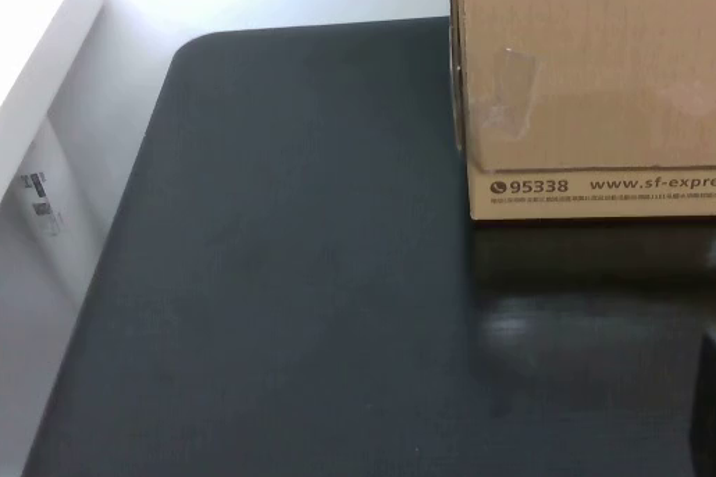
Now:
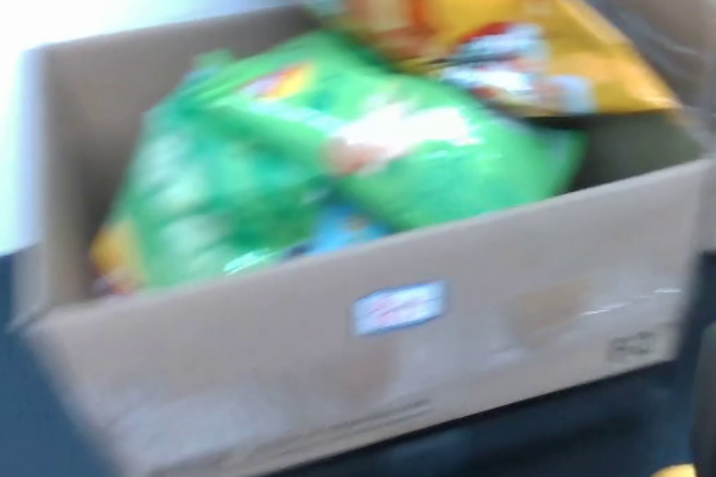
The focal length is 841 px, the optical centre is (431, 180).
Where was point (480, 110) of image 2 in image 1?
out of view
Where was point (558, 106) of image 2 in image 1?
out of view
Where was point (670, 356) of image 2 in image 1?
out of view
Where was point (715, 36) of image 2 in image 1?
out of view
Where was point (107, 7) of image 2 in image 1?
out of view
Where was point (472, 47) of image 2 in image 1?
out of view
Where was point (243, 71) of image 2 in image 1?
out of view
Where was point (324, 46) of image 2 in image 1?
out of view
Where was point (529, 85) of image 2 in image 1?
out of view
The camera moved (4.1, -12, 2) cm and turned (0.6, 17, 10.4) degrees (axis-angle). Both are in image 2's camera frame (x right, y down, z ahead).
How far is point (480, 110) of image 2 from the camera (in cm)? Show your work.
In image 1: out of view, so can't triangulate
Depth ≈ 36.5 cm
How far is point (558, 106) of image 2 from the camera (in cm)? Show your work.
In image 1: out of view, so can't triangulate
Depth ≈ 37.0 cm
